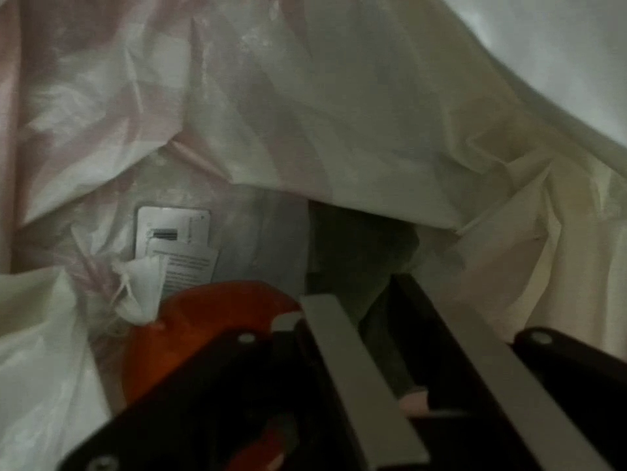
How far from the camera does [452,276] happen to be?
26.9 cm

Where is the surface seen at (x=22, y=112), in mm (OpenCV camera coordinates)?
(-114, -48, 179)

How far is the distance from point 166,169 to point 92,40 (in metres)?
0.058

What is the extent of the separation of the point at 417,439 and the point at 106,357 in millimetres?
168

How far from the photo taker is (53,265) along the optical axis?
0.193 meters

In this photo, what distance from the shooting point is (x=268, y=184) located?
8.76 inches

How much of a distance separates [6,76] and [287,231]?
133mm

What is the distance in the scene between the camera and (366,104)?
0.758 ft

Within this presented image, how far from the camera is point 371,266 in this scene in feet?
0.839

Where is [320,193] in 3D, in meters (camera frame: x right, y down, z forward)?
(0.003, -0.020, 0.231)

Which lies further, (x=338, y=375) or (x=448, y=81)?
(x=448, y=81)

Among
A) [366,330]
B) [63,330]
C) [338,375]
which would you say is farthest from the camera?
[366,330]

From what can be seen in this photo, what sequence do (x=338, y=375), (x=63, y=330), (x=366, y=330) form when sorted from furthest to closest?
(x=366, y=330)
(x=63, y=330)
(x=338, y=375)

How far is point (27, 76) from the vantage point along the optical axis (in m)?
0.178

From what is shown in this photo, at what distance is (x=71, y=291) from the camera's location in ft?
0.625

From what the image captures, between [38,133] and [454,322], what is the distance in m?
0.168

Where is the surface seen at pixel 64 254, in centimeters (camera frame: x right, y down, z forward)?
(-10.5, 0.8, 19.5)

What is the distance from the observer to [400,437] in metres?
0.078

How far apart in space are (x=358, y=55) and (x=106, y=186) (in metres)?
0.128

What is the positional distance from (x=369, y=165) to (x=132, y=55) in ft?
0.391

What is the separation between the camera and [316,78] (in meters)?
0.219

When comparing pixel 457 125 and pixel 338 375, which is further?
pixel 457 125

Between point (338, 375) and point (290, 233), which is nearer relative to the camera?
point (338, 375)
